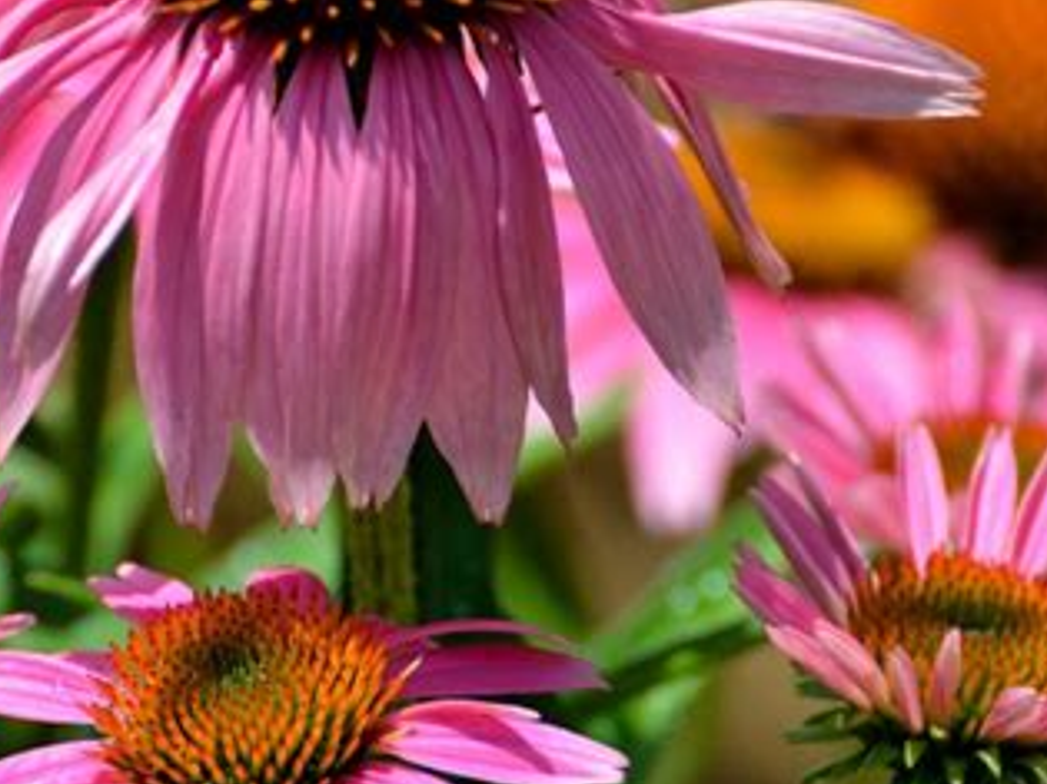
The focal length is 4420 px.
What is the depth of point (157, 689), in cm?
29.9
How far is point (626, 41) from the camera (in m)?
0.310
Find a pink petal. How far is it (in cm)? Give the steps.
Position in the image: (639, 214)
Edge pixels: (546, 18), (736, 420)
Size in pixels = √((736 − 546)² + (420 − 18)²) = 445 px
Real size ≈ 3.1 cm
Depth = focal length × real size ÷ size in pixels = 4420 × 3.1 ÷ 445 = 30.8 cm
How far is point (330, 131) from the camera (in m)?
0.305
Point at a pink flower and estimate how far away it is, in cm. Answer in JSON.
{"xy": [353, 91], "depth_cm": 31.4}
